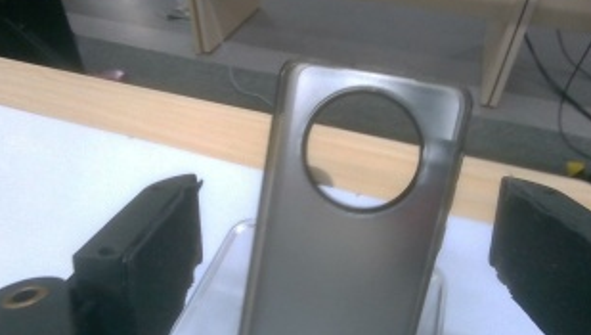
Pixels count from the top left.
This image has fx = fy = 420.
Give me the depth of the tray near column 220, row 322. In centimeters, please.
24.2
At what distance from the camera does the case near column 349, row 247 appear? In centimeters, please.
18.4
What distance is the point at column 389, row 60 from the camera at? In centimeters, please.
180.3
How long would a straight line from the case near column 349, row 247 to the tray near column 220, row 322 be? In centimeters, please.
10.4
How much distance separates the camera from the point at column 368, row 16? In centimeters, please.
213.5
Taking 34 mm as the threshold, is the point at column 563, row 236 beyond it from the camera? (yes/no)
yes
